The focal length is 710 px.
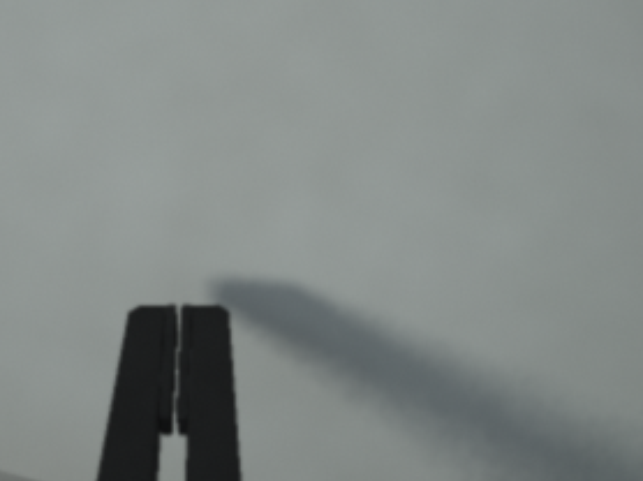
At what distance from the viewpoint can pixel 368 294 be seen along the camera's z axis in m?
0.15

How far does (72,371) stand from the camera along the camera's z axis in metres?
0.16

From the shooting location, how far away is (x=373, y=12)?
0.11m

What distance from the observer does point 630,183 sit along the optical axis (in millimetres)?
128

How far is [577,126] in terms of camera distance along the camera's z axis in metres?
0.12
